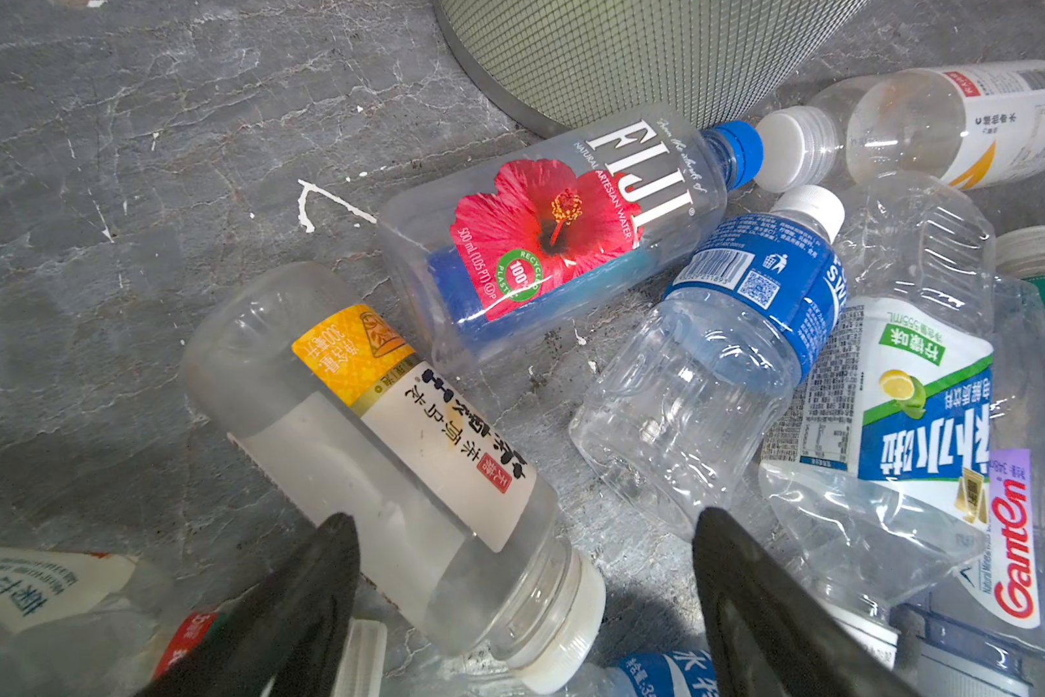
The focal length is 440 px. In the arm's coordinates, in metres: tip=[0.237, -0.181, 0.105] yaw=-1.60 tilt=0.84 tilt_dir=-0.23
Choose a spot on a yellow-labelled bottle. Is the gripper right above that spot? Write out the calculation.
Yellow-labelled bottle: pixel (377, 421)
Going straight down, the gripper lands at: (501, 523)
Error right in the picture: about -0.039 m
Error up in the picture: about 0.028 m
Picture right, in the arm's axes = (cos(yaw), sin(yaw)) = (cos(-1.60), sin(-1.60)) = (-0.029, -1.000)
Picture up, in the arm's axes = (-sin(yaw), cos(yaw)) = (1.000, -0.029)
Move = error right * picture right + error up * picture up = -0.039 * (-0.029, -1.000) + 0.028 * (1.000, -0.029) = (0.029, 0.038) m
Target = tip + move = (0.237, -0.181) + (0.029, 0.038) = (0.266, -0.143) m
Length of the move = sqrt(0.029^2 + 0.038^2) = 0.048 m
Lined up (within 0.02 m)? 0.048 >= 0.02, so no
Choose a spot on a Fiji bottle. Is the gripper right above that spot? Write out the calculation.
Fiji bottle: pixel (547, 239)
Going straight down, the gripper lands at: (501, 523)
Error right in the picture: about 0.013 m
Error up in the picture: about 0.083 m
Picture right, in the arm's axes = (cos(yaw), sin(yaw)) = (cos(-1.60), sin(-1.60)) = (-0.029, -1.000)
Picture up, in the arm's axes = (-sin(yaw), cos(yaw)) = (1.000, -0.029)
Move = error right * picture right + error up * picture up = 0.013 * (-0.029, -1.000) + 0.083 * (1.000, -0.029) = (0.083, -0.015) m
Target = tip + move = (0.237, -0.181) + (0.083, -0.015) = (0.320, -0.196) m
Length of the move = sqrt(0.083^2 + (-0.015)^2) = 0.084 m
Lined up (within 0.02 m)? 0.084 >= 0.02, so no
